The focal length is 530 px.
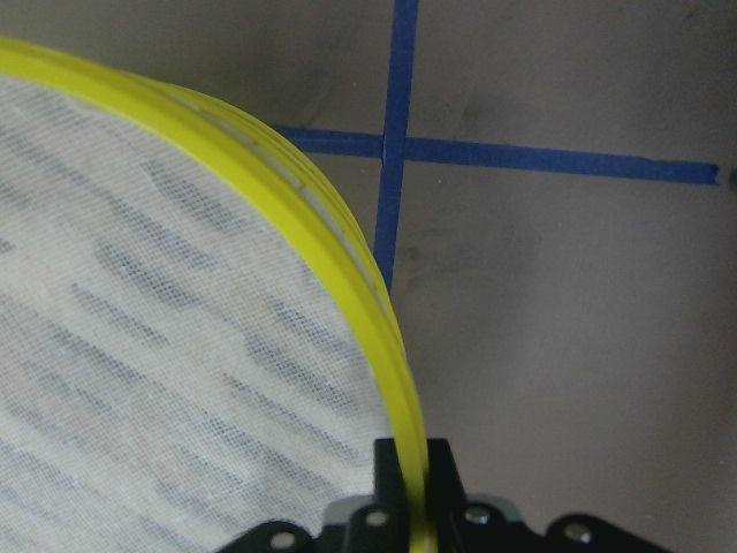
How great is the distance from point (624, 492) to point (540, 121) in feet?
0.68

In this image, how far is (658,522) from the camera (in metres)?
0.30

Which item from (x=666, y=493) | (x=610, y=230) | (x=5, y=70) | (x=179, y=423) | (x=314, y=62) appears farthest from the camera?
(x=666, y=493)

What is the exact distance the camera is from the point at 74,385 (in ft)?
0.54

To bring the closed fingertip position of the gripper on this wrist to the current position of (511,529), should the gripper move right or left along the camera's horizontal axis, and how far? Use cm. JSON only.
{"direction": "right", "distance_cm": 1.7}

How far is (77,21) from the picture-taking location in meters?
0.21

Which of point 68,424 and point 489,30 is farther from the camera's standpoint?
point 489,30

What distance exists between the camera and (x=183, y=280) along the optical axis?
0.508 feet

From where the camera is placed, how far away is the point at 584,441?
0.926 ft

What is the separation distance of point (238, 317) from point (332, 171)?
97mm

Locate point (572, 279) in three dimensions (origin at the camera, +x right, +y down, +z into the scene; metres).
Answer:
(0.095, 0.003, 0.257)

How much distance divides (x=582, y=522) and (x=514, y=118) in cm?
17.6

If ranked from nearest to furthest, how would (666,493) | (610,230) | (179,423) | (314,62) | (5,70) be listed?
(5,70)
(179,423)
(314,62)
(610,230)
(666,493)

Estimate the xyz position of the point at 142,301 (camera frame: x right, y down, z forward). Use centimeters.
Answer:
(-6.9, 0.8, 15.8)

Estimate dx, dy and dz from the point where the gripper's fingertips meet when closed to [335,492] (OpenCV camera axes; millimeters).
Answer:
(-24, 12, 15)

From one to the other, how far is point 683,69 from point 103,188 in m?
0.24

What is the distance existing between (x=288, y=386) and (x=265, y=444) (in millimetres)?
22

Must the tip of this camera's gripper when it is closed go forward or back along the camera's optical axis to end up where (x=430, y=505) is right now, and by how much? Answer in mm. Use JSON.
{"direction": "back", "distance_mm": 22}

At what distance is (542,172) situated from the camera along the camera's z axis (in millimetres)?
243

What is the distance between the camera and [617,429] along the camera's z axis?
0.925ft

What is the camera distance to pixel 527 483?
286 mm

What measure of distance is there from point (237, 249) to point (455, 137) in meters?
0.12

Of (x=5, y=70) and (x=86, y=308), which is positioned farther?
(x=86, y=308)

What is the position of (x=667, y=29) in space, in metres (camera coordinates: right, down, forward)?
(0.127, -0.106, 0.230)

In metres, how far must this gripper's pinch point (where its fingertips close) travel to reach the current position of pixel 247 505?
0.06

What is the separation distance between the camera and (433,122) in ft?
0.77

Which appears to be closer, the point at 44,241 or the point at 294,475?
the point at 44,241
